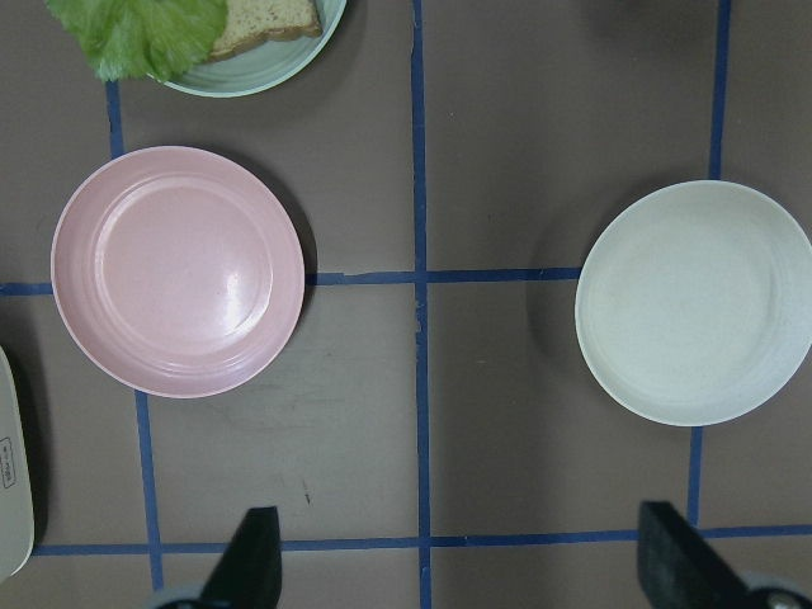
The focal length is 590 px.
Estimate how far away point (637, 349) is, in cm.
49.3
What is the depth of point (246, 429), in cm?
51.1
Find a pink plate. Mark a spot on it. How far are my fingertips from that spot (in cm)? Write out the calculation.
Where the fingertips would meet: pixel (455, 517), depth ≈ 16.0 cm
Pink plate: pixel (179, 269), depth ≈ 48.6 cm
Forward = object depth - fingertip depth = 48.6 - 16.0 = 32.6 cm
Right of the fingertips ≈ -20.2 cm
Down from the fingertips ≈ -8.8 cm
Distance = sqrt(forward^2 + right^2 + down^2) = sqrt(32.6^2 + (-20.2)^2 + (-8.8)^2) = 39.3 cm
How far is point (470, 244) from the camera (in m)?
0.487
